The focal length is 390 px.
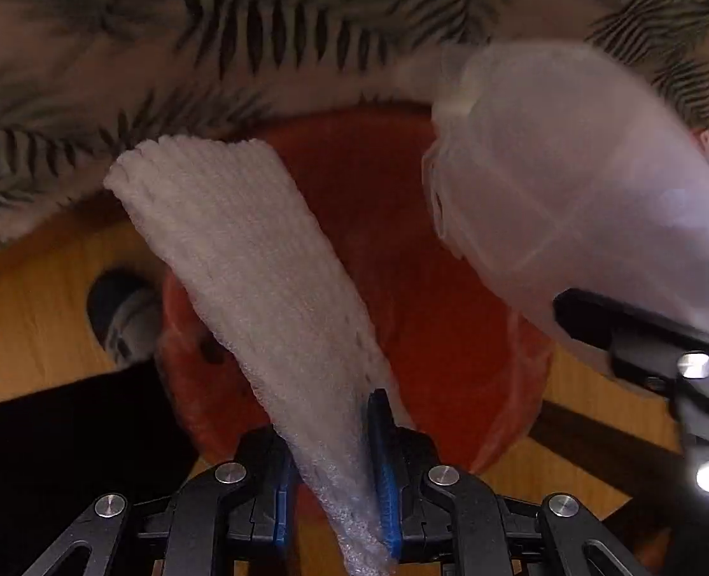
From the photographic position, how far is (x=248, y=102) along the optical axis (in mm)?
199

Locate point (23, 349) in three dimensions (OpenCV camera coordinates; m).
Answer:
(-0.534, 0.091, 0.459)

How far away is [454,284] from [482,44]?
199 mm

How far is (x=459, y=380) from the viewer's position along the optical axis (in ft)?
1.04

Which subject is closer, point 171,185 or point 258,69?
point 171,185

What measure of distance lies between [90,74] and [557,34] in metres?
0.23

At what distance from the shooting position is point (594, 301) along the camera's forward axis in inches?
3.32

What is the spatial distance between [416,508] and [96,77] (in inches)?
7.25

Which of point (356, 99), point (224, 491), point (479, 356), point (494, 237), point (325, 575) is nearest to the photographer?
point (224, 491)

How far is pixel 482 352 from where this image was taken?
30.7cm

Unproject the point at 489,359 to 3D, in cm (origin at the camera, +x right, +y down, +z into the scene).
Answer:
(11.0, 5.8, 30.3)

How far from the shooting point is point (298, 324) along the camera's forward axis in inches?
3.81

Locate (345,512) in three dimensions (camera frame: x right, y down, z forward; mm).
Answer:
(-2, 54, 83)

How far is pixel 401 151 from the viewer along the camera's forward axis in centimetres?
29.5

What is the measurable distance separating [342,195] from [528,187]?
0.24 m

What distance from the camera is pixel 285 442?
8.9cm

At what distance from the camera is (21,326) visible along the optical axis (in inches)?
18.10

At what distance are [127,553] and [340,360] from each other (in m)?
0.07

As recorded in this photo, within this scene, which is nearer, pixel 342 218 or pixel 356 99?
pixel 356 99

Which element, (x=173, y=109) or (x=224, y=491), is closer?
(x=224, y=491)

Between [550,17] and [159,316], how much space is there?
501 millimetres

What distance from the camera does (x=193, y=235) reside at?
8.1cm

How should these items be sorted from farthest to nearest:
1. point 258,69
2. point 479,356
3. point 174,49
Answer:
point 479,356 → point 258,69 → point 174,49
